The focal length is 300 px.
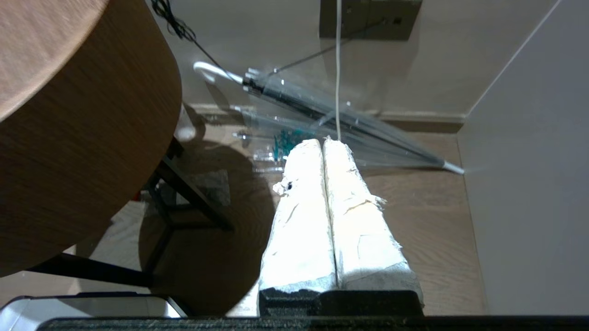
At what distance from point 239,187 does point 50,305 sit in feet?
1.42

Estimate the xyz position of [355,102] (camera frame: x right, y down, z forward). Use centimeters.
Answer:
(16.0, -17.2, 76.6)

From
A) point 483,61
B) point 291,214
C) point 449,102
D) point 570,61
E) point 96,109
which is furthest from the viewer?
point 449,102

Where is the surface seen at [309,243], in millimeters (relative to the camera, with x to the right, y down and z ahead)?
(4, 19, 76)

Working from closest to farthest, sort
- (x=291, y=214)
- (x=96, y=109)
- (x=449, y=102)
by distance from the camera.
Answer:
(x=291, y=214) < (x=96, y=109) < (x=449, y=102)

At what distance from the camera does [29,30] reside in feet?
0.74

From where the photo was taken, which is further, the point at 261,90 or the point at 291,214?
the point at 261,90

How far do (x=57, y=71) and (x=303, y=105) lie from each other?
521 millimetres

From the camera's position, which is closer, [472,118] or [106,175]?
[106,175]

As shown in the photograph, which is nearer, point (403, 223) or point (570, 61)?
point (570, 61)

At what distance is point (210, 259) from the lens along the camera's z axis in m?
0.71

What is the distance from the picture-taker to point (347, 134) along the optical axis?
28.58 inches

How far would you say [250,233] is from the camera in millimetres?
729

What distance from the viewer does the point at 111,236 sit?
742 millimetres

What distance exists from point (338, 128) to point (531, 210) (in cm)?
40.2

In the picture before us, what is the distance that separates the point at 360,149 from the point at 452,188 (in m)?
0.27

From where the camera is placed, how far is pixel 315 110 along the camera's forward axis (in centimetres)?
68.6

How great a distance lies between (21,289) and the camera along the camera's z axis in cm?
69.6

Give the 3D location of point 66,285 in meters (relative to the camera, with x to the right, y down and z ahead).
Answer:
(-0.536, 0.276, 0.692)

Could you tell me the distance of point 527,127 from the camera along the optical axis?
544 millimetres

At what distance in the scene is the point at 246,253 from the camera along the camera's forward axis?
0.71 m

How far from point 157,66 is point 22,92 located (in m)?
0.14

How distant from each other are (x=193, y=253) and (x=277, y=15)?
562 mm
